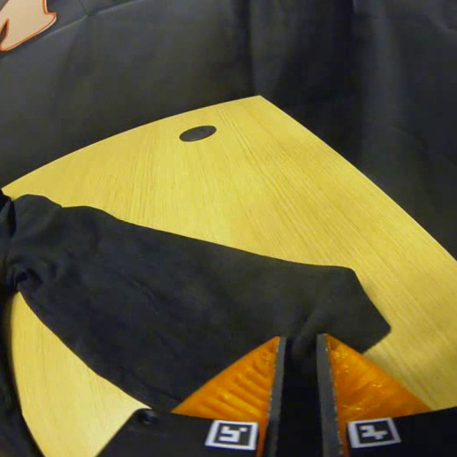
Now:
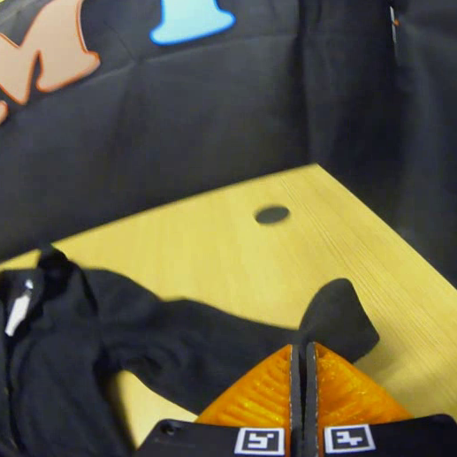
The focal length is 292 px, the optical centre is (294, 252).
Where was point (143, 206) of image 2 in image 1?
[81, 149]
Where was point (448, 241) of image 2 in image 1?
[406, 184]
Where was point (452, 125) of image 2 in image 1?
[407, 64]
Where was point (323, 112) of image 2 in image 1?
[270, 47]
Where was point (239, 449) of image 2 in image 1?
on the gripper
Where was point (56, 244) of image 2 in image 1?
out of view
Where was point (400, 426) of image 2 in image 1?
on the gripper
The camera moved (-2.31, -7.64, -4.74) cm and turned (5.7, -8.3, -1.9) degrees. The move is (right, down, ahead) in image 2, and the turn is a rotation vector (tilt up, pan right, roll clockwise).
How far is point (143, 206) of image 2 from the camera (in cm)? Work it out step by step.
Same point in image 1: (81, 149)
Lens distortion: too large to triangulate
Depth: about 50.1 cm
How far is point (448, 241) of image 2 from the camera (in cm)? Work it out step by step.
Same point in image 1: (406, 184)
Lens distortion: too large to triangulate
Depth: about 63.1 cm
